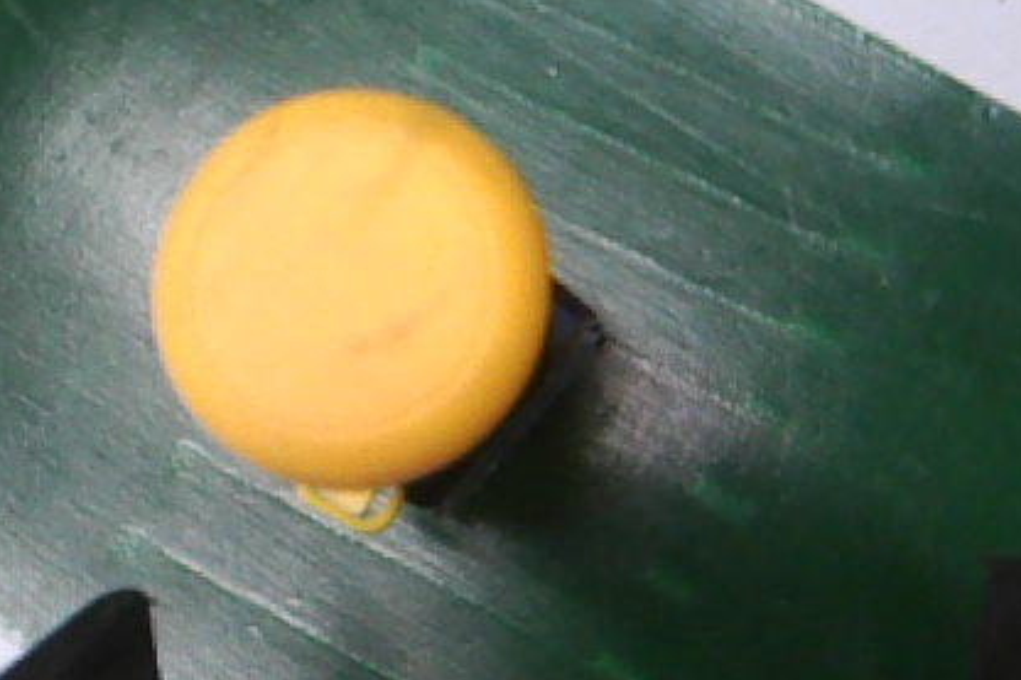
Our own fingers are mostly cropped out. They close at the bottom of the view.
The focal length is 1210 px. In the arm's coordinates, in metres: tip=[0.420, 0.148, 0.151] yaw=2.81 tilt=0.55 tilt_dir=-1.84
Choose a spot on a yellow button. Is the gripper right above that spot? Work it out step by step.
Yellow button: pixel (354, 295)
Spot straight below the gripper: (603, 635)
Error right in the picture ≈ -0.019 m
Error up in the picture ≈ 0.034 m
Picture right, in the arm's axes = (cos(yaw), sin(yaw)) = (cos(2.81), sin(2.81)) = (-0.946, 0.326)
Picture up, in the arm's axes = (-sin(yaw), cos(yaw)) = (-0.326, -0.946)
Move = error right × picture right + error up × picture up = -0.019 × (-0.946, 0.326) + 0.034 × (-0.326, -0.946) = (0.007, -0.038) m
Target = tip + move = (0.420, 0.148) + (0.007, -0.038) = (0.427, 0.110) m
Distance to move = √(0.007² + (-0.038)²) = 0.039 m
Lined up (within 0.02 m)? 0.039 ≥ 0.02, so no
